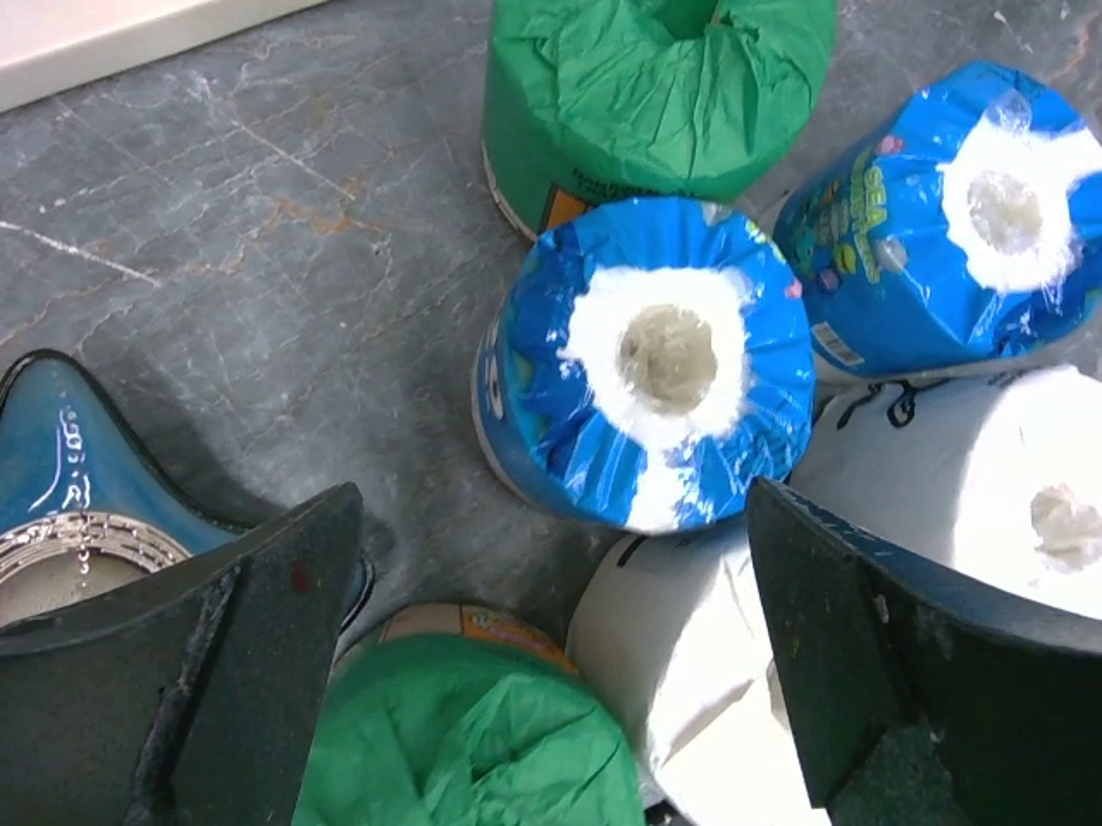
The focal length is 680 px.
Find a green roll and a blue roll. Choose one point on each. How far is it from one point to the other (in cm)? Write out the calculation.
Green roll: pixel (622, 98), depth ≈ 20.2 cm
Blue roll: pixel (644, 374), depth ≈ 22.1 cm
Difference in the image plane ≈ 8.3 cm
Depth difference = 22.1 - 20.2 = 1.9 cm
Distance = sqrt(difference in the image plane^2 + depth difference^2) = sqrt(8.3^2 + 1.9^2) = 8.5 cm
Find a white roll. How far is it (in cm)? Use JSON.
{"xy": [973, 472], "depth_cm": 22.8}
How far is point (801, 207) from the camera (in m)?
0.29
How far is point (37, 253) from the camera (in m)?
0.27
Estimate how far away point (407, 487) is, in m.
0.30
